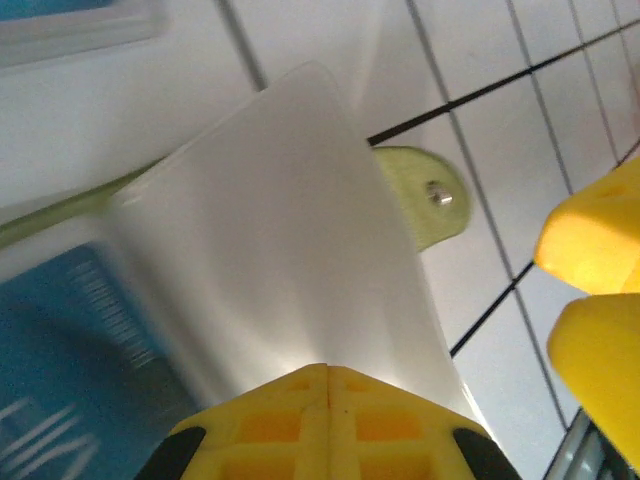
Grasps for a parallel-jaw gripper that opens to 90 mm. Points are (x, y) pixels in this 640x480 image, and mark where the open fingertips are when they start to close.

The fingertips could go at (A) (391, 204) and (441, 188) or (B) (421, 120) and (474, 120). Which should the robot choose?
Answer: A

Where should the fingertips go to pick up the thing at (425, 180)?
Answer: [[398, 238], [436, 150]]

